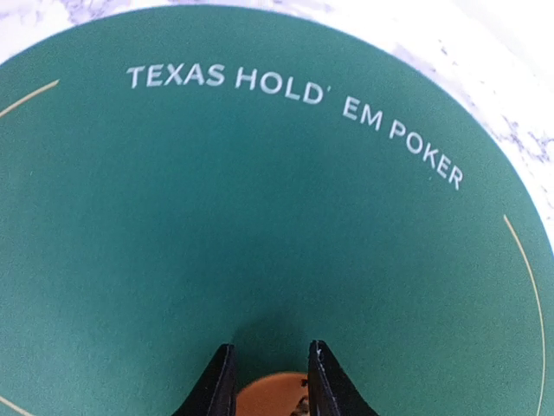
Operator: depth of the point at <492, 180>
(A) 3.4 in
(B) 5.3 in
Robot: B
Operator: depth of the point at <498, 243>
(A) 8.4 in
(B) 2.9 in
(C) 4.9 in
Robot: C
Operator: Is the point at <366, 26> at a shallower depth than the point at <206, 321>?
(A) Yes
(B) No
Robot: B
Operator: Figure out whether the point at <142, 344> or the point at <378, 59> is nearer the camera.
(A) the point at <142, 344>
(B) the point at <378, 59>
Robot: A
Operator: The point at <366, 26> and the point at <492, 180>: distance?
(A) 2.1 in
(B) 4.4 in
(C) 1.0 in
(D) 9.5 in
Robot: B
